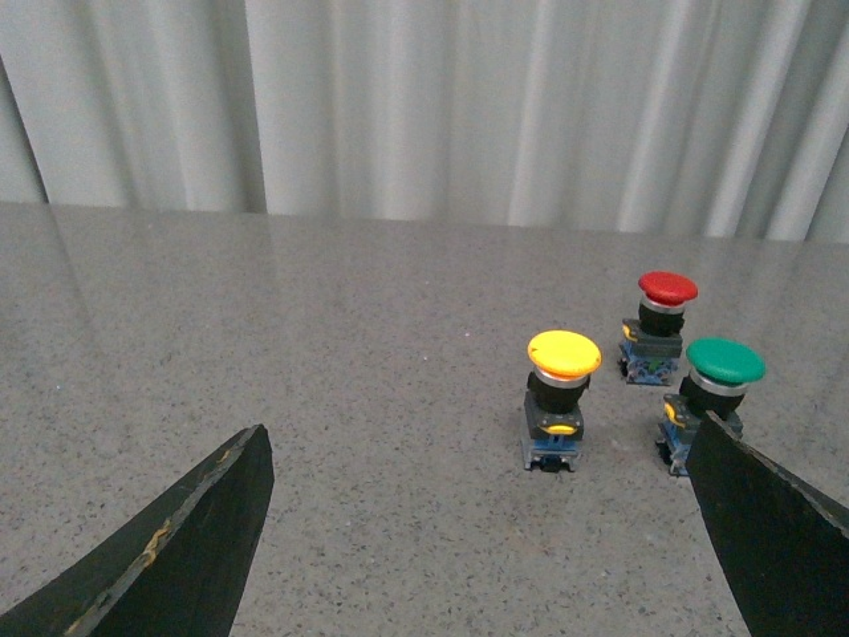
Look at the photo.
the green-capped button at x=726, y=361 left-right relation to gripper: Right
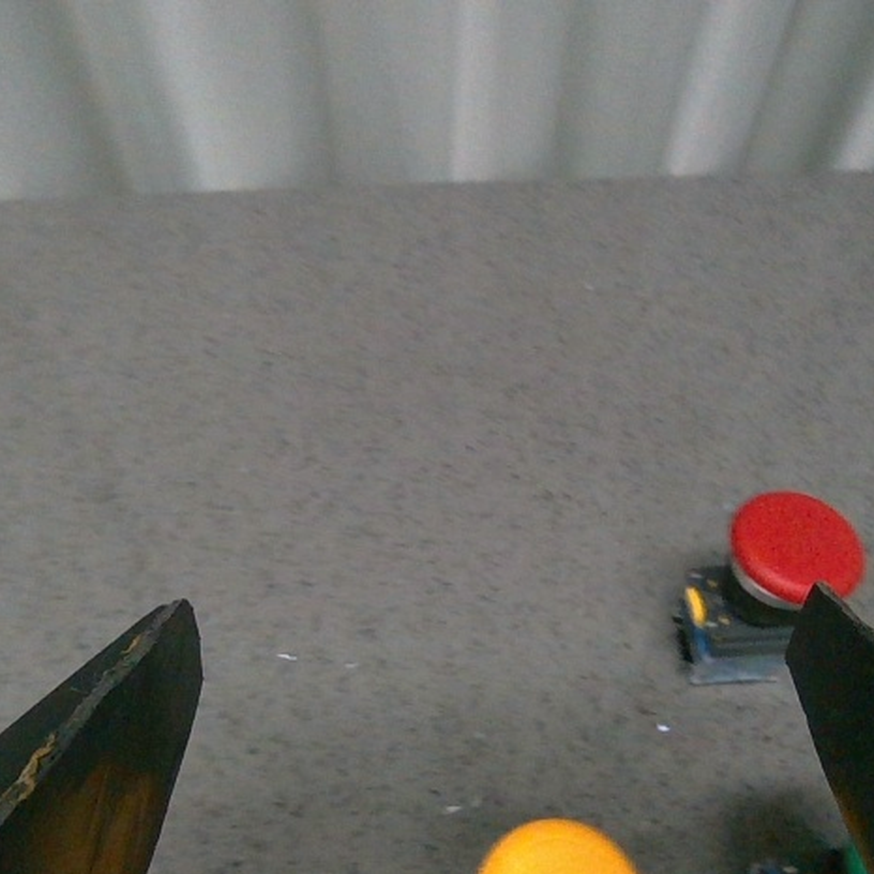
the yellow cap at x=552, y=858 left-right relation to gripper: Right
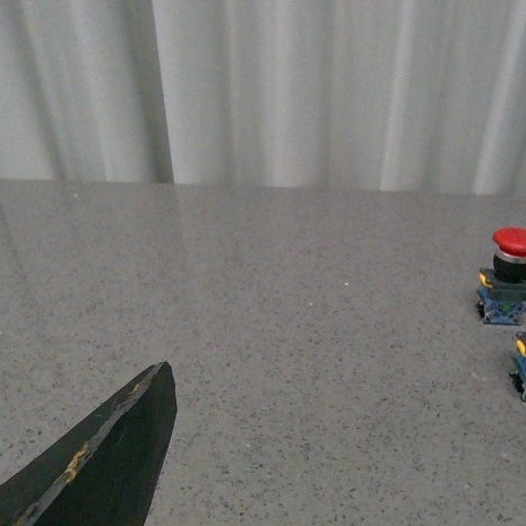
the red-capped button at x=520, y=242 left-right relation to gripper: Right
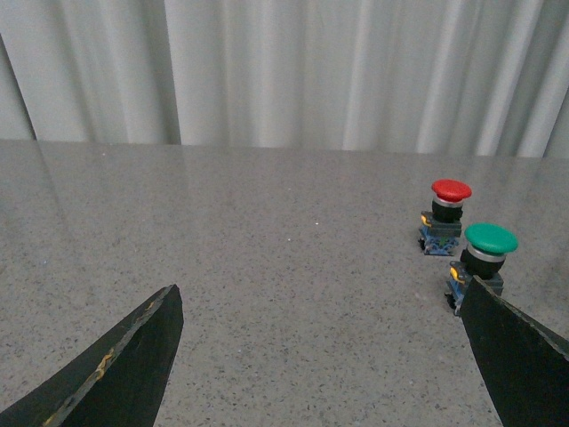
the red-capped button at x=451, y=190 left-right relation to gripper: Right
